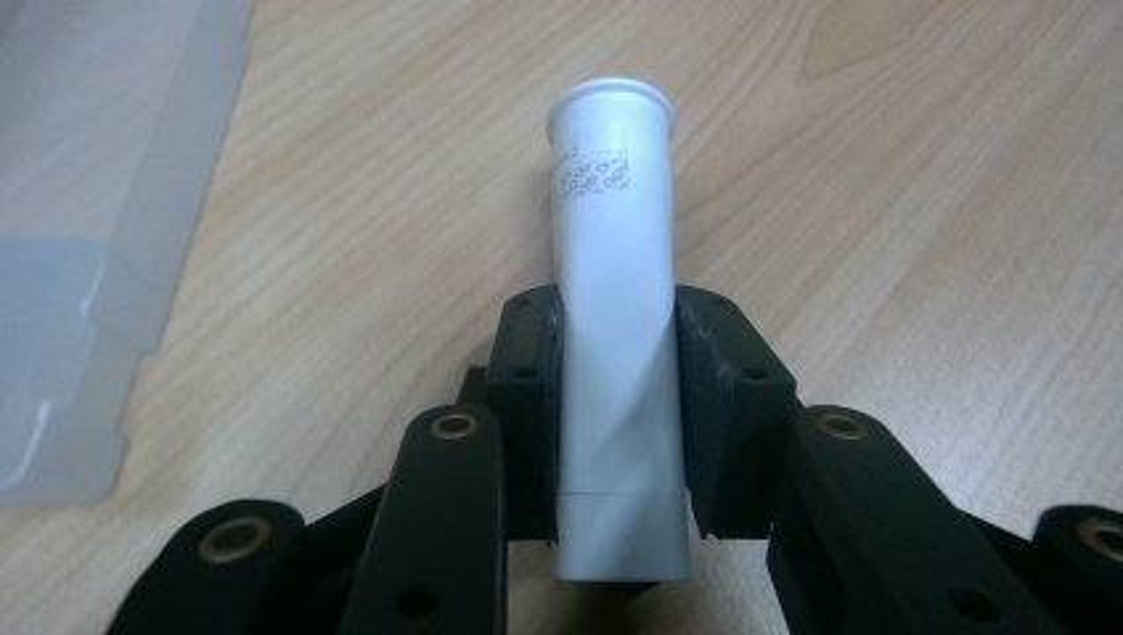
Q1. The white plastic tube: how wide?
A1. 17 millimetres.

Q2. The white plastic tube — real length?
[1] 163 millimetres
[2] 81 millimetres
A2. [2] 81 millimetres

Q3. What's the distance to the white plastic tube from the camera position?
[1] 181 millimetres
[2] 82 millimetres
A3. [2] 82 millimetres

